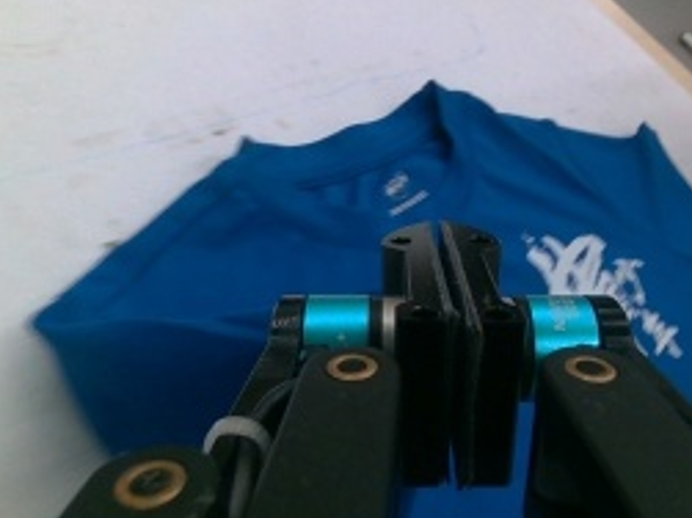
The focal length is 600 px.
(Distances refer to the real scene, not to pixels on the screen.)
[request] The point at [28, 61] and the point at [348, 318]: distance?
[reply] Approximately 21.9 centimeters
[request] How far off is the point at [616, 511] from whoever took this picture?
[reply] Approximately 5.4 centimeters
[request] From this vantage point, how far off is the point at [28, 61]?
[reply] Approximately 24.8 centimeters
